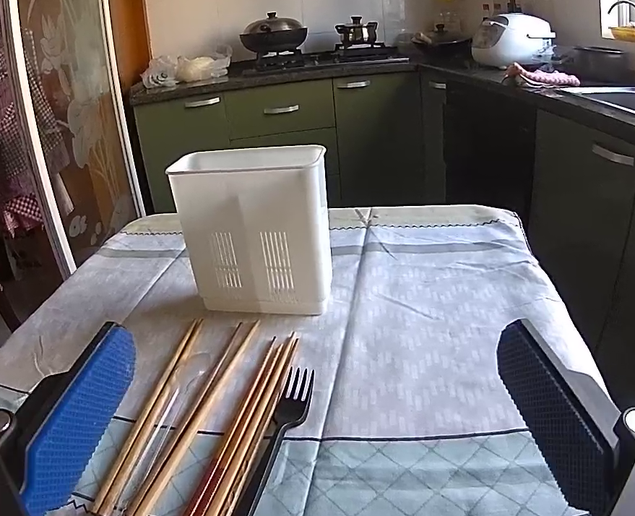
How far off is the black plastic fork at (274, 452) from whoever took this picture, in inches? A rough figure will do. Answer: 12 inches
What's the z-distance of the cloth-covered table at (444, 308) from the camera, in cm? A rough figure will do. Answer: 43 centimeters
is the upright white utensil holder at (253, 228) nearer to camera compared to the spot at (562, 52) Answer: yes
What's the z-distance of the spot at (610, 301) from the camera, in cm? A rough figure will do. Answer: 89 centimeters
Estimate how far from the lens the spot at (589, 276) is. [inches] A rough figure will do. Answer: 38 inches
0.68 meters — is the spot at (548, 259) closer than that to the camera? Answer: no
